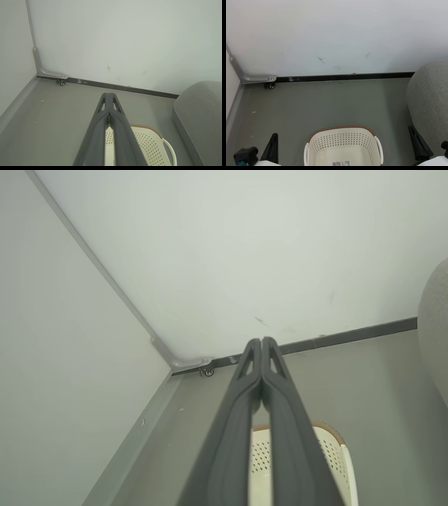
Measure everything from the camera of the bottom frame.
the spot at pixel (69, 216) range from camera ... 33.9 inches
the spot at pixel (281, 276) observed depth ... 29.2 inches
the spot at pixel (56, 262) to the spot at pixel (408, 391) dist ... 44.6 inches
the spot at pixel (342, 346)-the spot at pixel (408, 391) closer to camera ... the spot at pixel (408, 391)
range to the spot at pixel (286, 286) ... 29.7 inches
the spot at pixel (327, 311) distance to camera ... 30.0 inches
the spot at pixel (56, 262) distance to camera ... 31.8 inches
